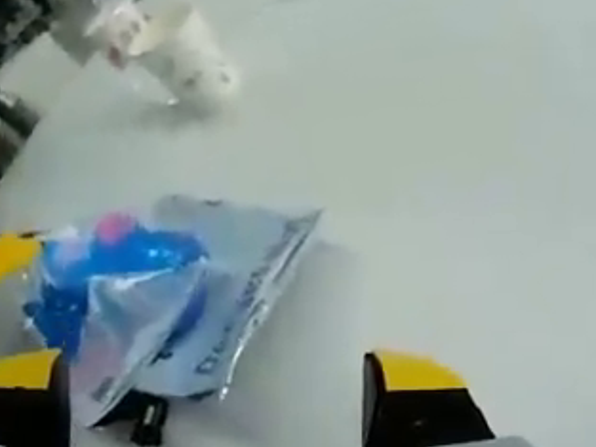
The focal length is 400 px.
which is deeper the spot at pixel 419,427 or the spot at pixel 191,227 the spot at pixel 191,227
Tell me the distance from the viewpoint to the spot at pixel 44,58. Round it. about 168 cm
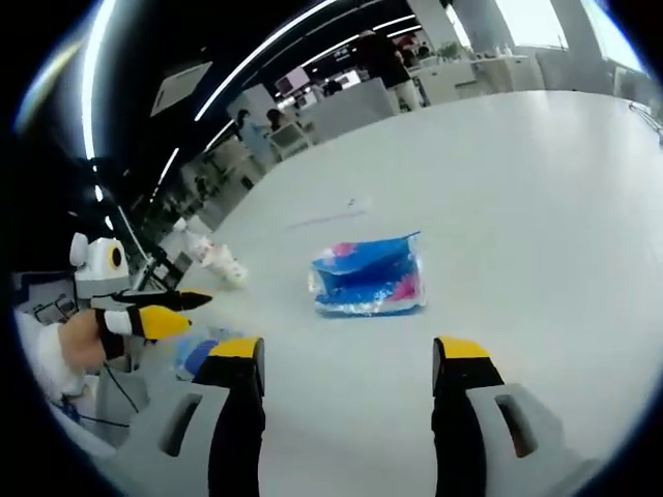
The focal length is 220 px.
which is deeper the spot at pixel 258,346 or the spot at pixel 455,201 the spot at pixel 455,201
Tell me the distance from the viewpoint to the spot at pixel 215,212. Round it. about 482 cm
